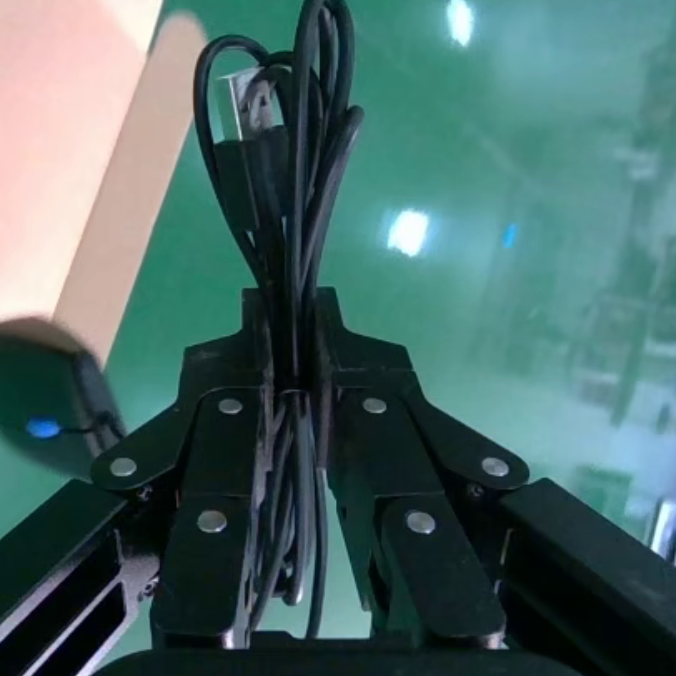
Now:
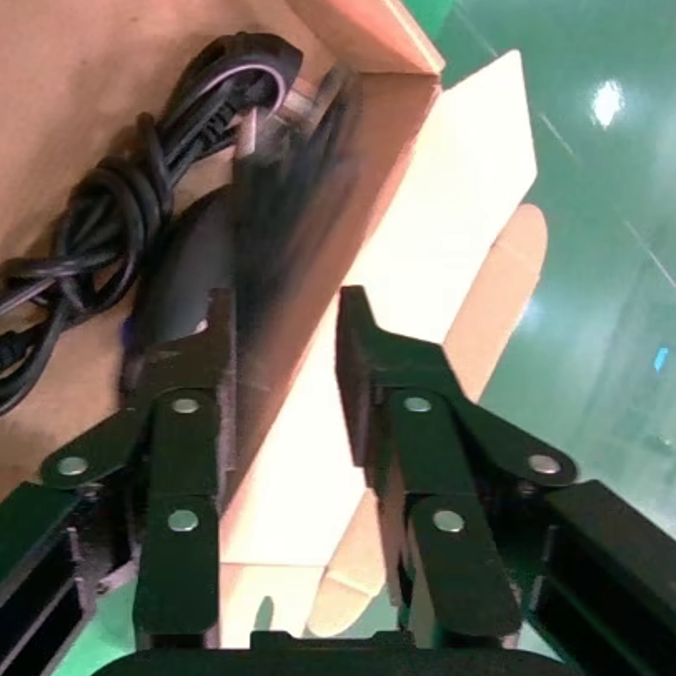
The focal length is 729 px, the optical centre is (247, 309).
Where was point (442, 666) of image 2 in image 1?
on the gripper
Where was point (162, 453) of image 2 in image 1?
on the gripper
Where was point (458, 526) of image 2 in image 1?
on the gripper
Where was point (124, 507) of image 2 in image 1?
on the gripper
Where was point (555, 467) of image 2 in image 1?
on the gripper
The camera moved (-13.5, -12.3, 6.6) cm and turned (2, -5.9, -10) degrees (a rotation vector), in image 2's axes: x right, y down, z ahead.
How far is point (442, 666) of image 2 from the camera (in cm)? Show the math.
In image 1: it moves with the camera, so can't triangulate
Depth by eye ≈ 6.4 cm
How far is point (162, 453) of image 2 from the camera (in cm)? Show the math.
In image 1: it moves with the camera, so can't triangulate
Depth by eye ≈ 10.0 cm
